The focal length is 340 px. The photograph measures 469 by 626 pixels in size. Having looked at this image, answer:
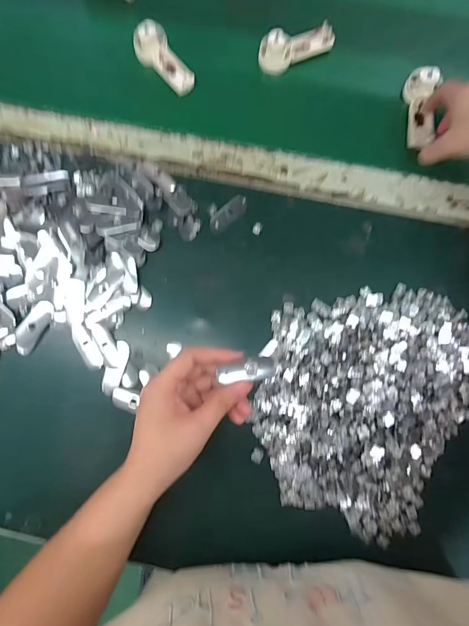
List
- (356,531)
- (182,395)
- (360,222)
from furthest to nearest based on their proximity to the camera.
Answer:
(360,222) > (356,531) > (182,395)

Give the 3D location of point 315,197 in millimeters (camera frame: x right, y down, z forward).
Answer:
(91, -131, 382)

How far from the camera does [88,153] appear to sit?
395mm

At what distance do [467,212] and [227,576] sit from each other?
1.397 feet

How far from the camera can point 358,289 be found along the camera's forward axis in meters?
0.361

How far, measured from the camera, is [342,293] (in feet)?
1.181

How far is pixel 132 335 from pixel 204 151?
0.743ft

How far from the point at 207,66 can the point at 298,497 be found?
561 mm

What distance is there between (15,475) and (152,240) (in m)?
0.277

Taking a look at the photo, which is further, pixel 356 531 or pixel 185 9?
pixel 185 9

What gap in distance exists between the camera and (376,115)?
450mm

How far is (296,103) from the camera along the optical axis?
49.1 centimetres

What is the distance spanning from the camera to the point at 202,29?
1.512 feet

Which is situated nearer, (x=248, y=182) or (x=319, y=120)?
(x=248, y=182)

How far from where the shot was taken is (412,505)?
0.319 m

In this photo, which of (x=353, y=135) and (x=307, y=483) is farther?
(x=353, y=135)

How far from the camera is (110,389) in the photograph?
348 millimetres

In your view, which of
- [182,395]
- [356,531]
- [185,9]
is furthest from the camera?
[185,9]

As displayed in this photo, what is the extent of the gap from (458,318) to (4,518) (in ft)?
1.617

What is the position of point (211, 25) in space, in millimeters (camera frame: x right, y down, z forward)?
(-32, -391, 460)

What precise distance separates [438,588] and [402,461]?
96 mm

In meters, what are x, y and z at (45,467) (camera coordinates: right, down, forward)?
(-0.192, 0.156, 0.342)

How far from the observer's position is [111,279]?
1.191ft
